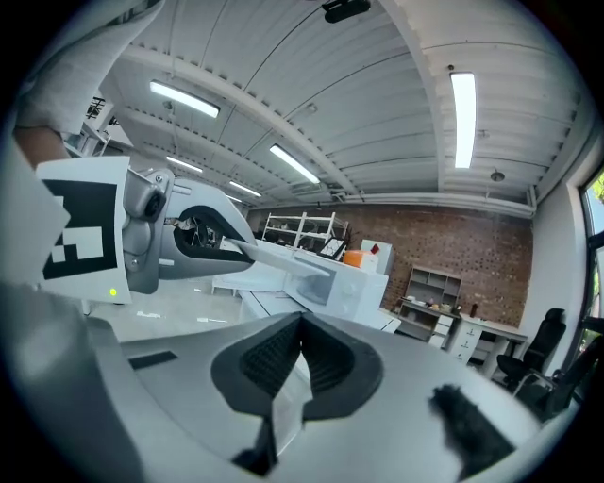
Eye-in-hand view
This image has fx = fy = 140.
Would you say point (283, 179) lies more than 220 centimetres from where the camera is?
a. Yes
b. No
a.
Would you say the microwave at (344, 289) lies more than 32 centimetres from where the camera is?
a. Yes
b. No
a.
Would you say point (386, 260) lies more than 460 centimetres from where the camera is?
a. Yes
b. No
b.
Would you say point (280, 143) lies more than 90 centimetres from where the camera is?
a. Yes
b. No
a.
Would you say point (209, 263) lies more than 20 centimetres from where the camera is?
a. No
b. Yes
a.
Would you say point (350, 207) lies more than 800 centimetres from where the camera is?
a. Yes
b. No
b.
